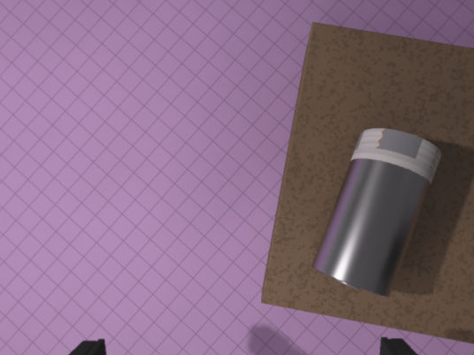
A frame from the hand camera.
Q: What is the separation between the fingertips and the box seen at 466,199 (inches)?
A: 5 inches
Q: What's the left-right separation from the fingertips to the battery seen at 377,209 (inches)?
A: right 2 inches
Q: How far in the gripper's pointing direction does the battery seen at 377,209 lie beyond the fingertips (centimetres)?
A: 2 centimetres
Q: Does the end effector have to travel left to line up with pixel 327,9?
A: no
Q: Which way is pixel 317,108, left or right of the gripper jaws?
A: right
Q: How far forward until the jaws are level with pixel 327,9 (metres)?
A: 0.12 metres
